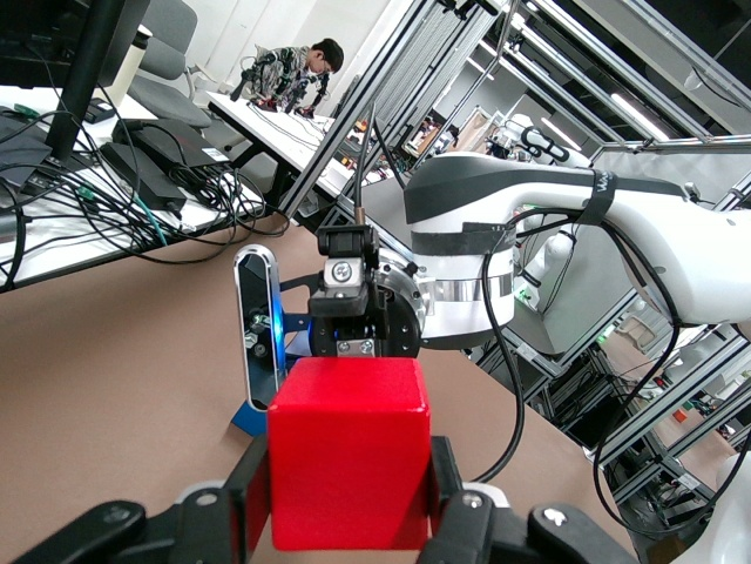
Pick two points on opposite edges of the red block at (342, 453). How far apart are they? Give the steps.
Physical size ≈ 5.0 cm
Edges: (270, 453), (430, 453)
Size in pixels = 430 - 270 = 160 px
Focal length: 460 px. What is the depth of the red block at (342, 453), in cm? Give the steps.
Depth = focal length * physical size / size in pixels = 460 * 5.0 / 160 = 14.4 cm
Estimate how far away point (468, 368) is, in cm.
129.2
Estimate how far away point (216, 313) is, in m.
0.778
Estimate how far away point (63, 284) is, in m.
0.618
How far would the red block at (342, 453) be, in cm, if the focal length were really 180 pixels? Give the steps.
Depth = focal length * physical size / size in pixels = 180 * 5.0 / 160 = 5.6 cm
